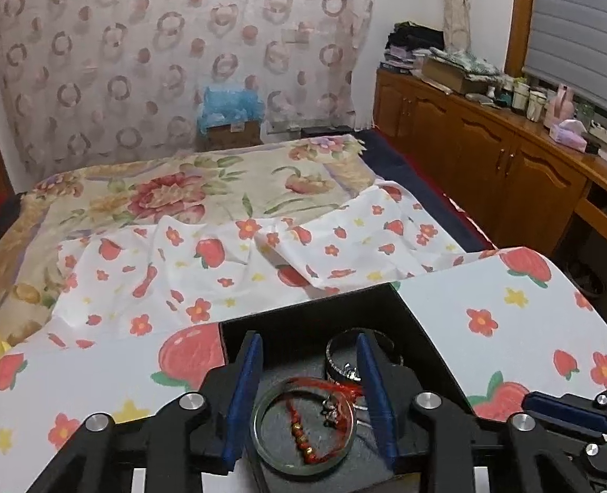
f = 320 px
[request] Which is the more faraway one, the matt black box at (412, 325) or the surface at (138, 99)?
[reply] surface at (138, 99)
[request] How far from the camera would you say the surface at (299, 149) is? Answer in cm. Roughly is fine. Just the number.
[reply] 124
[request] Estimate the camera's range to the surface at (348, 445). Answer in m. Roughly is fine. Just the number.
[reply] 0.18
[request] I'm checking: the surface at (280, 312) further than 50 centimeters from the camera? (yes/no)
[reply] No
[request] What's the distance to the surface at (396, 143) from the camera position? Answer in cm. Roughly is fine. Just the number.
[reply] 199
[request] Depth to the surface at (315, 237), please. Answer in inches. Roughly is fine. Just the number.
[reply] 31
